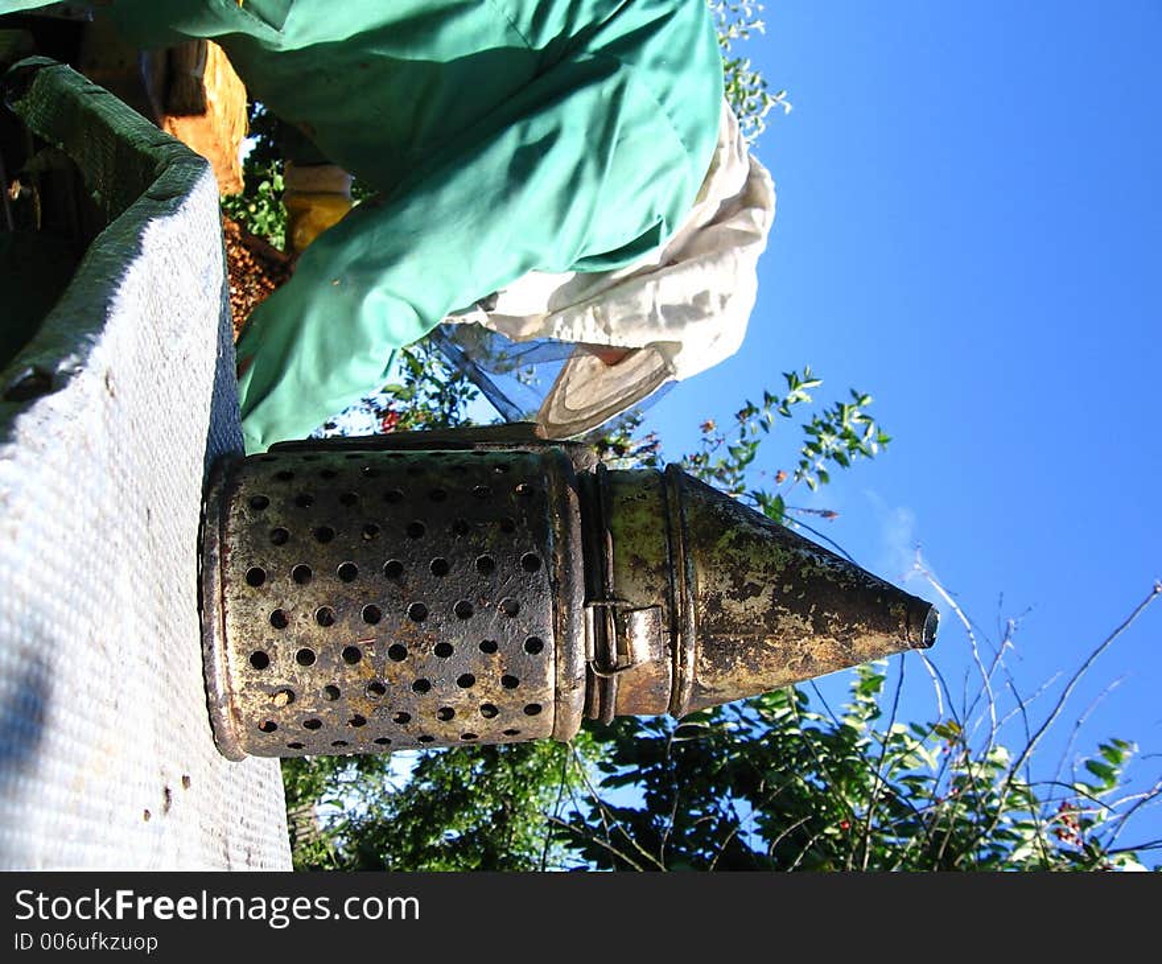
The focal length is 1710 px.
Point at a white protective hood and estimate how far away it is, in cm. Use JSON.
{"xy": [651, 299], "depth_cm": 181.6}
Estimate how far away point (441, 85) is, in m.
1.537
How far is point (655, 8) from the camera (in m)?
1.593
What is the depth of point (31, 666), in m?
1.014
